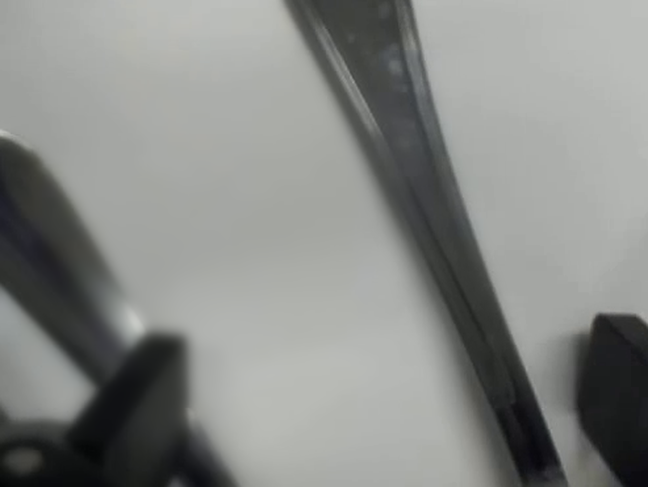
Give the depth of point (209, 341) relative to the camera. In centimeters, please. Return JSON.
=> {"answer_cm": 16.6}
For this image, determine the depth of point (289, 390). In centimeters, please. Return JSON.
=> {"answer_cm": 16.9}
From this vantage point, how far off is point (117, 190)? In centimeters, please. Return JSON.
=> {"answer_cm": 16.3}
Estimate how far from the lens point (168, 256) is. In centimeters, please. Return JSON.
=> {"answer_cm": 16.5}
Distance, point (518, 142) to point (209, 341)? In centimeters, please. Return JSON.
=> {"answer_cm": 6.5}
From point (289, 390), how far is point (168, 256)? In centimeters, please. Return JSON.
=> {"answer_cm": 3.2}
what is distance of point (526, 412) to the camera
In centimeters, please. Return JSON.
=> {"answer_cm": 17.7}
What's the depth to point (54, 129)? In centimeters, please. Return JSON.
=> {"answer_cm": 16.1}
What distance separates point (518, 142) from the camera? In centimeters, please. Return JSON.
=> {"answer_cm": 17.8}
